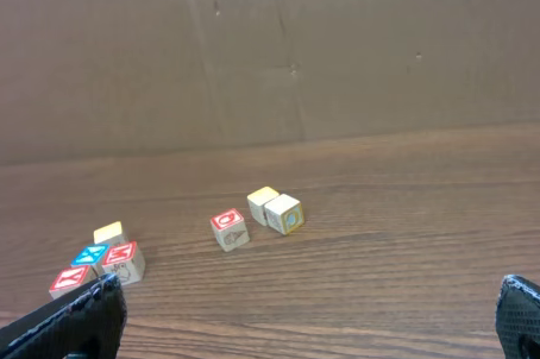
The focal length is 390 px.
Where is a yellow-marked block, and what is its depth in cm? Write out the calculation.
Location: (110, 234)
Edges: (95, 242), (122, 231)
Apparent span = sqrt((122 - 95)^2 + (242 - 231)^2) = 29 px
Real span ≈ 3.1 cm
Distance from the camera = focal length * real span / apparent span = 390 * 3.1 / 29 = 41.7 cm
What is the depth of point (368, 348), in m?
0.29
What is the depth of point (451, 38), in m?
0.55
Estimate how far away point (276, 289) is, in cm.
35.7
